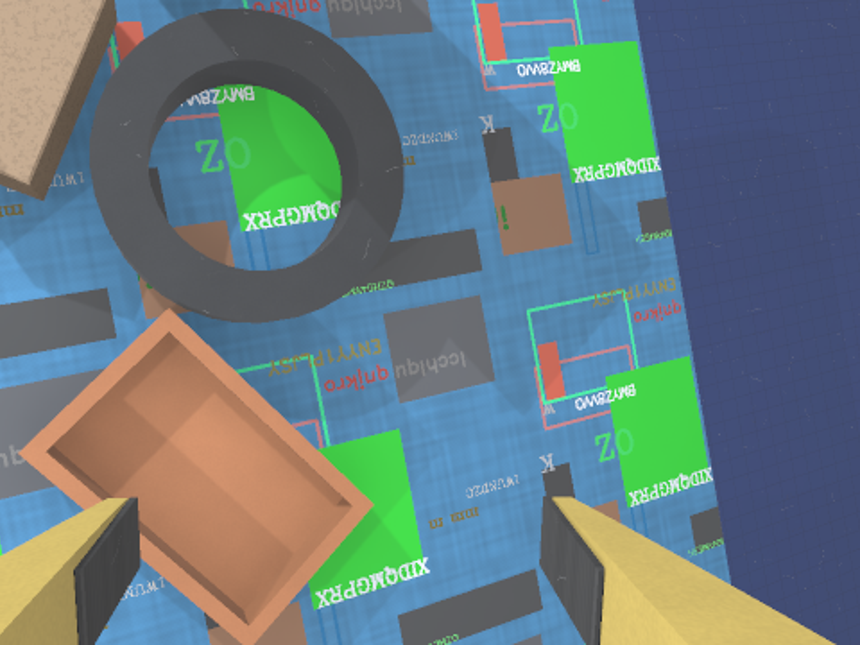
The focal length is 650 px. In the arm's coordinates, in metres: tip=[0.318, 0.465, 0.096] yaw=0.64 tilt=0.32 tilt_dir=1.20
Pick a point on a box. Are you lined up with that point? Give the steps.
Box: at (20, 88)
Going straight down, the gripper lands at: (252, 436)
Offset right in the image ≈ -0.077 m
Offset up in the image ≈ 0.117 m
Image right, in the arm's axes = (cos(yaw), sin(yaw)) = (cos(0.64), sin(0.64)) = (0.802, 0.597)
Image up, in the arm's axes = (-sin(yaw), cos(yaw)) = (-0.597, 0.802)
Move = offset right · image right + offset up · image up = -0.077 · (0.802, 0.597) + 0.117 · (-0.597, 0.802) = (-0.132, 0.048) m
Goal = tip + move = (0.318, 0.465) + (-0.132, 0.048) = (0.186, 0.513) m
Length of the move = √((-0.132)² + 0.048²) = 0.140 m
Lined up (within 0.02 m)? 0.140 ≥ 0.02, so no
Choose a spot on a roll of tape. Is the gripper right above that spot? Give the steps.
Roll of tape: at (278, 68)
Going straight down, the gripper lands at: (252, 436)
Offset right in the image ≈ 0.007 m
Offset up in the image ≈ 0.137 m
Image right, in the arm's axes = (cos(yaw), sin(yaw)) = (cos(0.64), sin(0.64)) = (0.802, 0.597)
Image up, in the arm's axes = (-sin(yaw), cos(yaw)) = (-0.597, 0.802)
Move = offset right · image right + offset up · image up = 0.007 · (0.802, 0.597) + 0.137 · (-0.597, 0.802) = (-0.076, 0.114) m
Goal = tip + move = (0.318, 0.465) + (-0.076, 0.114) = (0.242, 0.579) m
Length of the move = √((-0.076)² + 0.114²) = 0.137 m
Lined up (within 0.02 m)? 0.137 ≥ 0.02, so no
